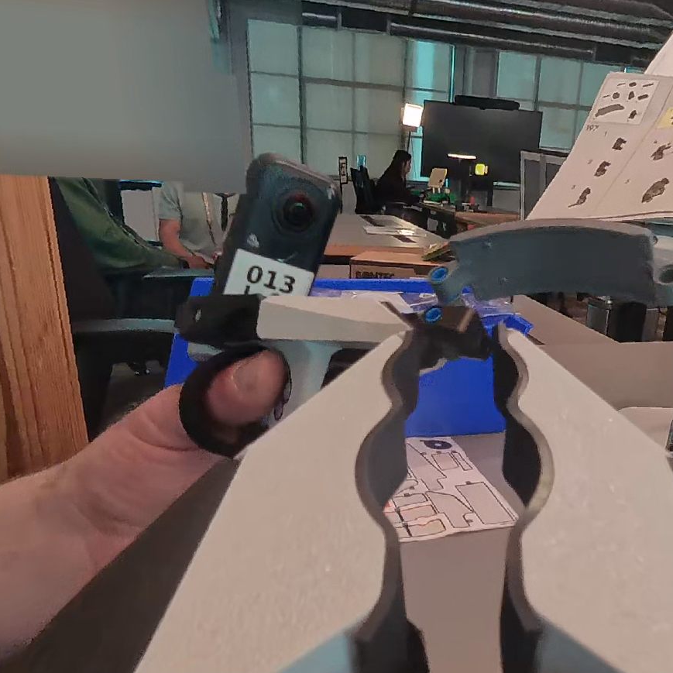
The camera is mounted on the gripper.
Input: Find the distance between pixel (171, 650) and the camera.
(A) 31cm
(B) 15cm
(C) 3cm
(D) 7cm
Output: D
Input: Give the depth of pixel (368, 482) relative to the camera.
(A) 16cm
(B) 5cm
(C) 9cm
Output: C
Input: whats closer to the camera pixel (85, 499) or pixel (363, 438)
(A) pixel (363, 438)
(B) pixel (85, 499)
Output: A
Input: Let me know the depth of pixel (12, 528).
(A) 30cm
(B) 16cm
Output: A
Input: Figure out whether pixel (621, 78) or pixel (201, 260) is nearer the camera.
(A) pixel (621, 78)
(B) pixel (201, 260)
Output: A
